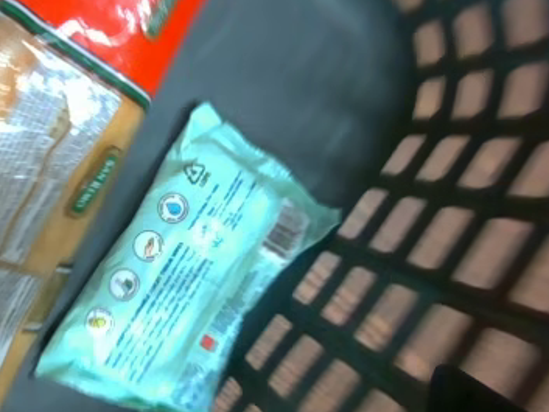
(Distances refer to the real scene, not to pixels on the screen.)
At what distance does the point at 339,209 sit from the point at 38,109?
0.477ft

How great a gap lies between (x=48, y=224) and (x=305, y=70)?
13.9 cm

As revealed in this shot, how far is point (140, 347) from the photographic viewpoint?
0.681 ft

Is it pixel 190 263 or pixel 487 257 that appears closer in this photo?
pixel 487 257

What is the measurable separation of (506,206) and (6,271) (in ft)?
0.587

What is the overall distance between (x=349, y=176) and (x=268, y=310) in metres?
0.076

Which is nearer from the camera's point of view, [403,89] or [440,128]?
[440,128]

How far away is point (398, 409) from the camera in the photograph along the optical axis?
0.554ft

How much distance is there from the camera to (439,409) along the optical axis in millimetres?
90

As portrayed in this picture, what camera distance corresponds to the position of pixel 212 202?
8.62 inches

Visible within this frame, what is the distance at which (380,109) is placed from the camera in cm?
26.0

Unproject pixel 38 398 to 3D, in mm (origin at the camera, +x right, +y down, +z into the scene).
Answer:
(-107, 88, 215)

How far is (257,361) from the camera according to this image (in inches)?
8.83

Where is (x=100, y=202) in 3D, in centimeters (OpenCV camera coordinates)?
(-7.2, -0.1, 20.1)

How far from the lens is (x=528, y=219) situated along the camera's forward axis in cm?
17.8

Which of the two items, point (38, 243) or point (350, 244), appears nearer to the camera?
point (38, 243)

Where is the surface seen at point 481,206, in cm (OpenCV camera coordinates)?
(7.3, 0.0, 19.6)

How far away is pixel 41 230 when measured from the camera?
0.179 meters

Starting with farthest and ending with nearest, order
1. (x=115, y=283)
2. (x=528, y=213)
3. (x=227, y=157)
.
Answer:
(x=227, y=157), (x=115, y=283), (x=528, y=213)

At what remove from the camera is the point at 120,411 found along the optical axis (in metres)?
0.231

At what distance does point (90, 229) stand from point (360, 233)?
4.73 inches

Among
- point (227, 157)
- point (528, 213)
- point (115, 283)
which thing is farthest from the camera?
point (227, 157)

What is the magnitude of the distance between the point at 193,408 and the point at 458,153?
15.4 centimetres
